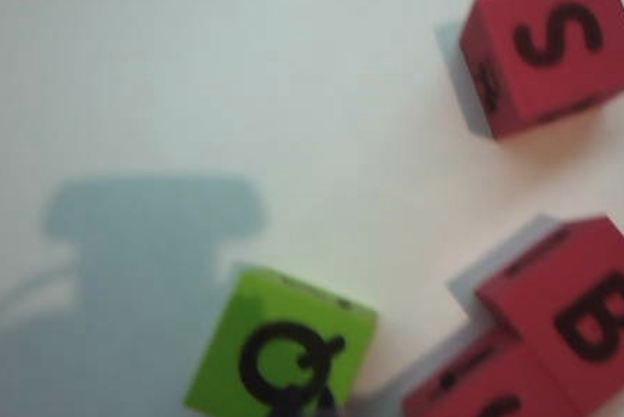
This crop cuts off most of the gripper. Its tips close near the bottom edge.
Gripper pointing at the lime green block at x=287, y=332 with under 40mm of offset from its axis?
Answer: no
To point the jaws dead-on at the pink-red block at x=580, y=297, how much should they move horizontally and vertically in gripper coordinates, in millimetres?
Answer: right 82mm, down 72mm
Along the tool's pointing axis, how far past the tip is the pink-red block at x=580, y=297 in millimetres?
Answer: 107mm
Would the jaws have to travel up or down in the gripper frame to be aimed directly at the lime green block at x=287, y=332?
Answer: down
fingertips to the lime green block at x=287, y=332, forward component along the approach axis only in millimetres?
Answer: 100mm
